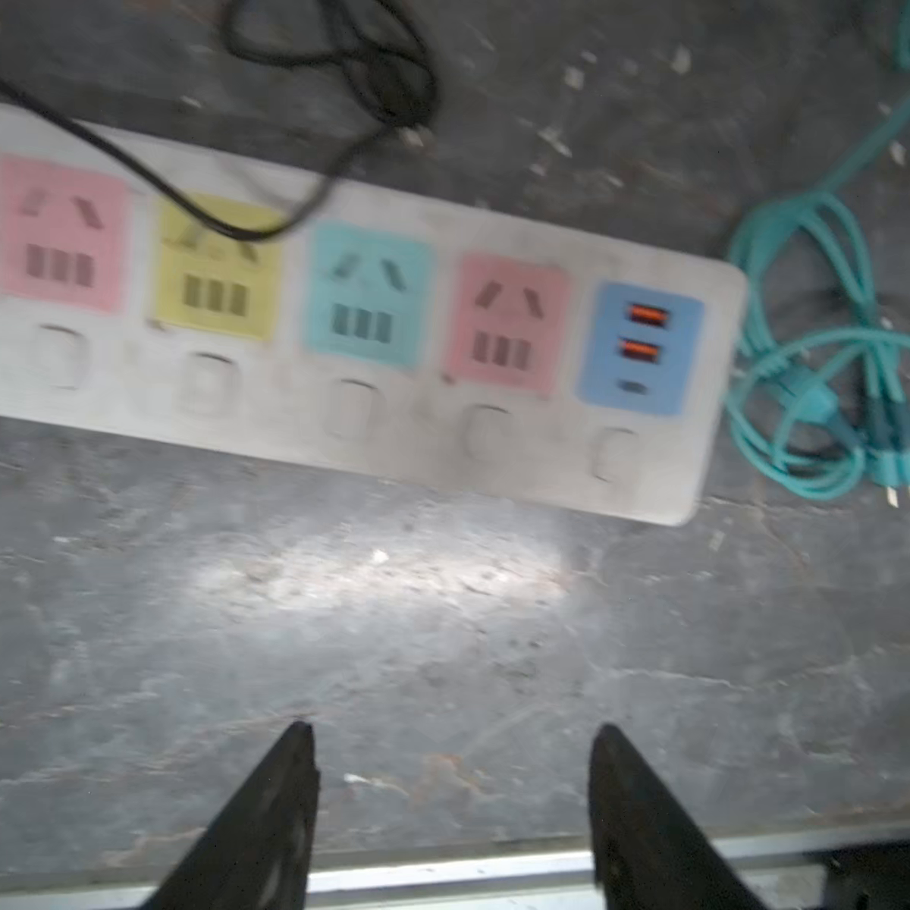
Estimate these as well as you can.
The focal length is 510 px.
The hand-frame displacement from the fingertips to the white power strip at pixel x=434, y=343 is 0.5 centimeters left, 4.7 centimeters up and 8.7 centimeters forward.
